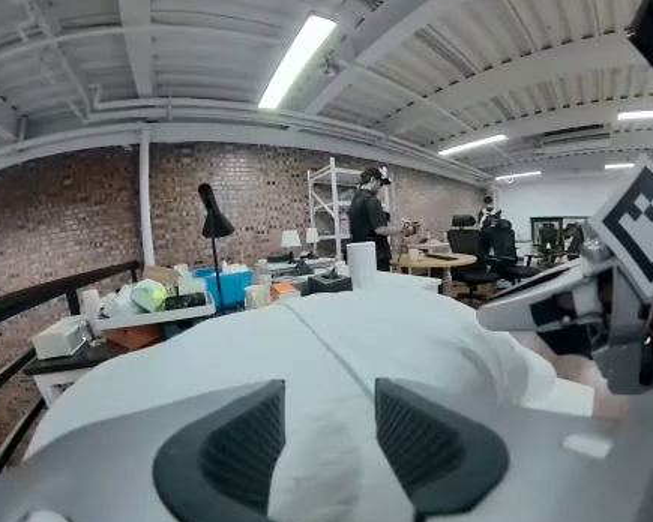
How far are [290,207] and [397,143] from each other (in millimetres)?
2176

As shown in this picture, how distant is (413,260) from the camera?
6.616 ft

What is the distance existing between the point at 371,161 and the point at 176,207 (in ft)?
10.308

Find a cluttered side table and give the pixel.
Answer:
(59,363)

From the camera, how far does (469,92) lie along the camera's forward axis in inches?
90.19

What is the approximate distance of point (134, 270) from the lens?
199.5 cm

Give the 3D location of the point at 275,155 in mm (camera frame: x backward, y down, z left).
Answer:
(-2937, -1459, 693)

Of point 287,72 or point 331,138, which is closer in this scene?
point 287,72

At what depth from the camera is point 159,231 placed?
2.264 m

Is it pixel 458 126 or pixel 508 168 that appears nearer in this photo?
pixel 458 126

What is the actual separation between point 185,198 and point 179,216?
22.6 cm

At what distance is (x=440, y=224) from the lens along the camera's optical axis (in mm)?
4900

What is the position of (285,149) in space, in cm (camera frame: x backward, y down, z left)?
(-301.2, -158.2, 56.4)

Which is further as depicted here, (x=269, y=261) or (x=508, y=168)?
(x=508, y=168)

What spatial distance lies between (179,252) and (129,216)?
2.374ft

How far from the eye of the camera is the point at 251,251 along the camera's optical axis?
2818mm

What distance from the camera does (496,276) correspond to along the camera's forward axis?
239.4 centimetres

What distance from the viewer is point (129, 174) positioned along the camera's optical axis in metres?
2.049
